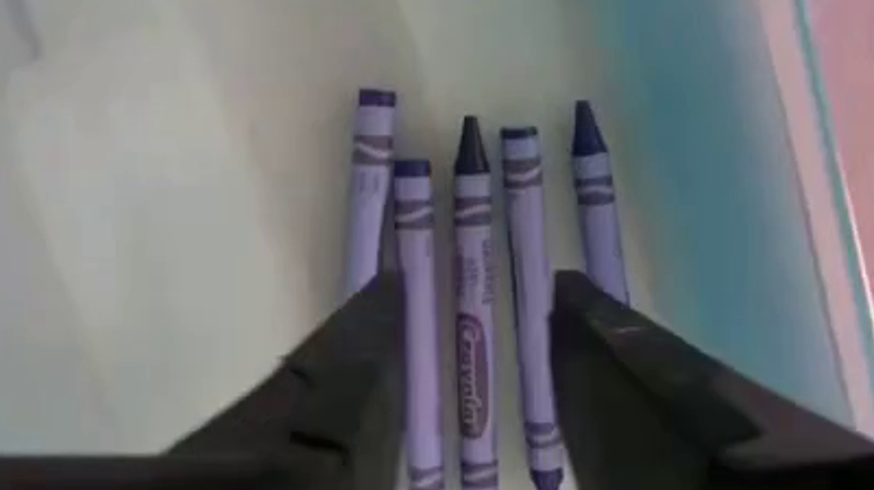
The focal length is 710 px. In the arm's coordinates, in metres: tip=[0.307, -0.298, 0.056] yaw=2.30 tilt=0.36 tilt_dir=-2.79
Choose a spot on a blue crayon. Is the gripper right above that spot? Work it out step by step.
Blue crayon: pixel (524, 170)
Spot straight below the gripper: (441, 267)
Offset right in the image ~ 0.018 m
Offset up in the image ~ 0.022 m
Image right, in the arm's axes = (cos(yaw), sin(yaw)) = (cos(2.30), sin(2.30)) = (-0.666, 0.746)
Image up, in the arm's axes = (-sin(yaw), cos(yaw)) = (-0.746, -0.666)
Move = offset right * image right + offset up * image up = 0.018 * (-0.666, 0.746) + 0.022 * (-0.746, -0.666) = (-0.028, -0.001) m
Target = tip + move = (0.307, -0.298) + (-0.028, -0.001) = (0.279, -0.299) m
Distance to move = sqrt((-0.028)**2 + (-0.001)**2) = 0.028 m
Lined up (within 0.02 m)? 0.028 >= 0.02, so no
